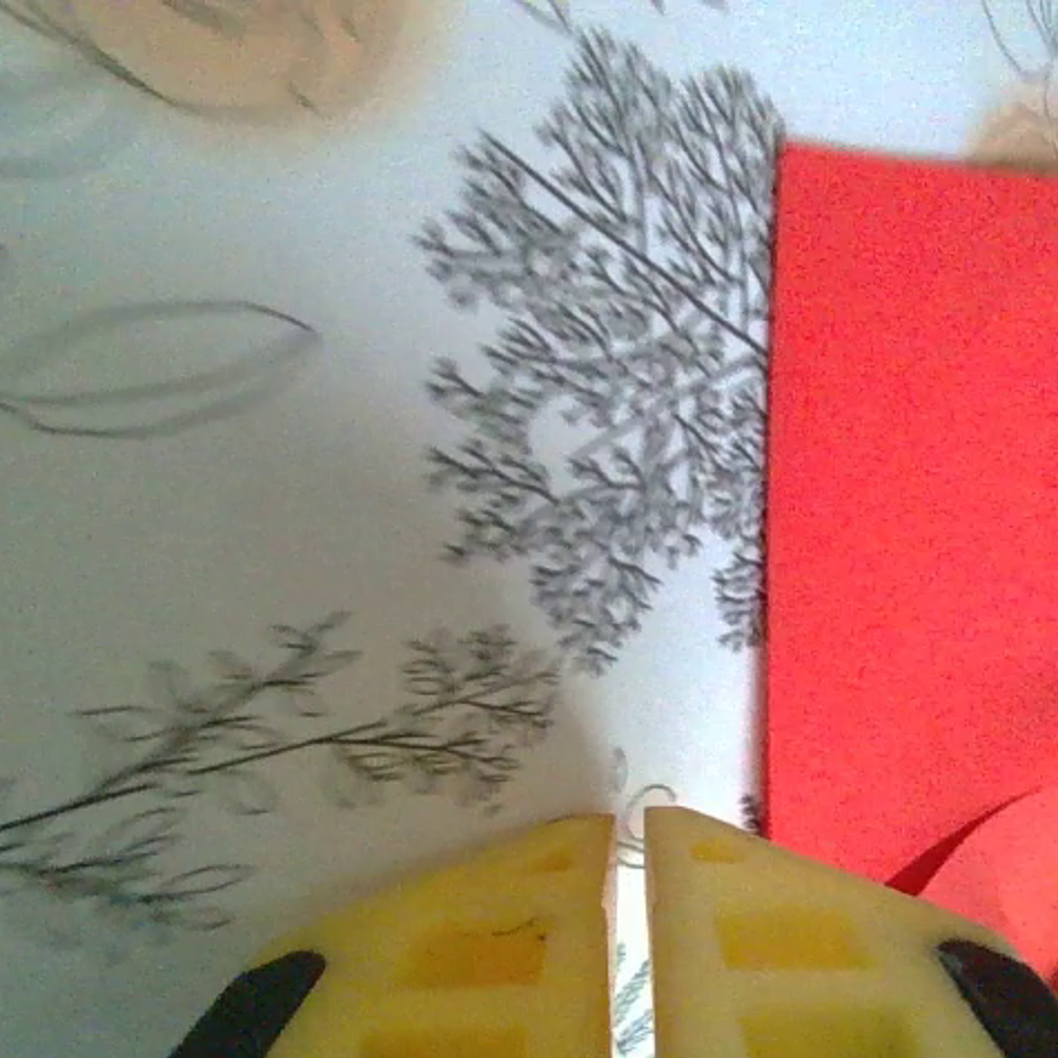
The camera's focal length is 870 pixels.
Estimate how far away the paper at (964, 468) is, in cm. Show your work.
True size ≈ 10.2 cm
Edge pixels: (913, 867), (1002, 173)
Size in the image = sqrt((1002 - 913)^2 + (867 - 173)^2) = 700 px
Distance from the camera = focal length * true size / size in the image = 870 * 10.2 / 700 = 12.7 cm
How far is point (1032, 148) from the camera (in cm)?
11.7
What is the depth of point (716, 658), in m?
0.100
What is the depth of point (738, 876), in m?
0.074
